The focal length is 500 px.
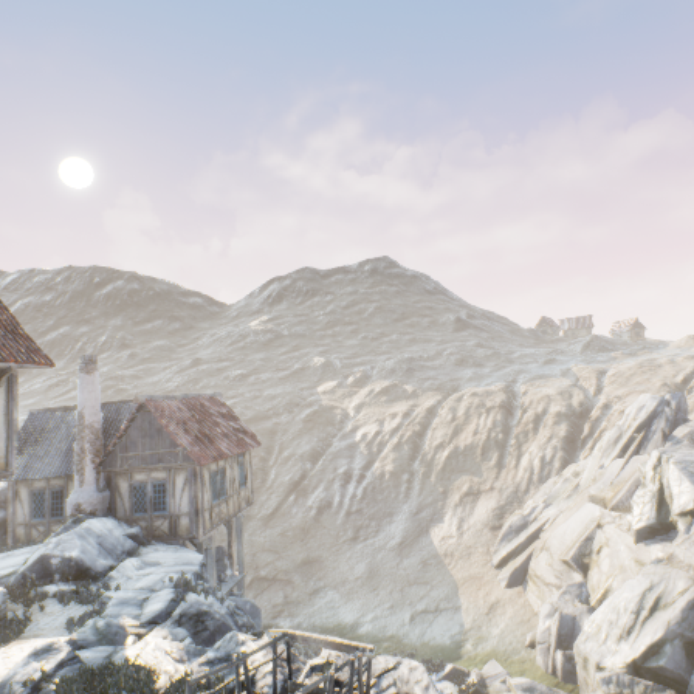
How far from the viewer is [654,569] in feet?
76.5

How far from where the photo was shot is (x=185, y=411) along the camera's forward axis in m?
24.3

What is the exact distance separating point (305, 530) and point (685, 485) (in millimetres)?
29813

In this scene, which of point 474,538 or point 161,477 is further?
point 474,538

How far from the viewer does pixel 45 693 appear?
10270 millimetres

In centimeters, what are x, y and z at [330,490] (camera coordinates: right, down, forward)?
(-132, 1365, 4831)

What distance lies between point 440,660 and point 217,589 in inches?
678

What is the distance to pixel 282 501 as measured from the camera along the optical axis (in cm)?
4847

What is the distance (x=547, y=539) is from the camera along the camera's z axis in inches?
1287

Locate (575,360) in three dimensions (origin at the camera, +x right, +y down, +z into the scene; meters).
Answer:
(35.94, 2.10, 75.22)

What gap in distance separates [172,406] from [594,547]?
24579 mm

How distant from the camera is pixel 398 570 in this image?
3743cm

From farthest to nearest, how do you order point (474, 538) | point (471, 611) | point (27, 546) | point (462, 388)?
point (462, 388)
point (474, 538)
point (471, 611)
point (27, 546)

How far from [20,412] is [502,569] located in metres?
72.5

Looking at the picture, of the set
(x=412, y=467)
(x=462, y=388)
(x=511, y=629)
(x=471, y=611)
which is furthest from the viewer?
(x=462, y=388)

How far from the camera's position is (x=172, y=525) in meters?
21.8

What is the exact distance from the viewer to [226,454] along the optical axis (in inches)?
942

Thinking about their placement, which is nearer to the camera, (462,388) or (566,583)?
(566,583)

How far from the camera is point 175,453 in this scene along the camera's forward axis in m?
21.8

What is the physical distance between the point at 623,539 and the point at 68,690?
88.3ft

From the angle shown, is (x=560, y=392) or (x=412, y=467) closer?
(x=412, y=467)

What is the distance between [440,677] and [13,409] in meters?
23.6

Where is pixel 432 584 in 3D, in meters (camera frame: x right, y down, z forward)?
(6.14, 16.51, 34.99)
